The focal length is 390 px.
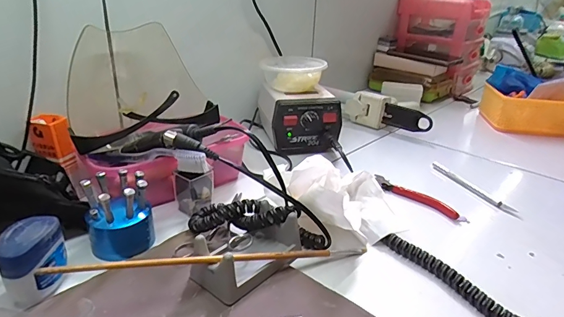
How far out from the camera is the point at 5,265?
29.2 centimetres

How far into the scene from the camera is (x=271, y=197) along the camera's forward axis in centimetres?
42.0

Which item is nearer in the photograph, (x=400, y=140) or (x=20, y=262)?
(x=20, y=262)

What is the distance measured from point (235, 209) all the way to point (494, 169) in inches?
16.12

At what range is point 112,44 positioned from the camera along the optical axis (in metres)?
0.473

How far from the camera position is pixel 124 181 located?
38.8cm

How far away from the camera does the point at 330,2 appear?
0.951m

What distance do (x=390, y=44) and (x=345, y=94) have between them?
0.290 meters

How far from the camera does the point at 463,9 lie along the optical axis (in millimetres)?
861

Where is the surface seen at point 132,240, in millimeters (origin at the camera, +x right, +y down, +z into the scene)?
(-142, 78, 373)

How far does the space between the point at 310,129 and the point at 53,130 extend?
0.329 m

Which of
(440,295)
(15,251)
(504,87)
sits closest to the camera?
(15,251)

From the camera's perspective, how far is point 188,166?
378 mm

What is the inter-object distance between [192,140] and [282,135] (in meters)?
0.207

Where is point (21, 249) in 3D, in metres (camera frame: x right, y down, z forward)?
(-0.194, 0.068, 0.293)

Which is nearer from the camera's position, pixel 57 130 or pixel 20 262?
pixel 20 262

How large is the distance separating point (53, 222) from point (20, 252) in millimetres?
38

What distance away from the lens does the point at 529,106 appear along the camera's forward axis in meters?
0.687

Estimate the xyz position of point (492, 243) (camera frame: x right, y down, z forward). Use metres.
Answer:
(0.217, 0.088, 0.405)

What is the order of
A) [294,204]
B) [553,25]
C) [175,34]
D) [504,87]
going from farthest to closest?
1. [553,25]
2. [504,87]
3. [175,34]
4. [294,204]

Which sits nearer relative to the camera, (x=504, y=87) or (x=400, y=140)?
(x=400, y=140)

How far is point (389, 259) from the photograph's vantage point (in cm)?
38.8

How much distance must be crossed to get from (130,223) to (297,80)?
0.330 metres
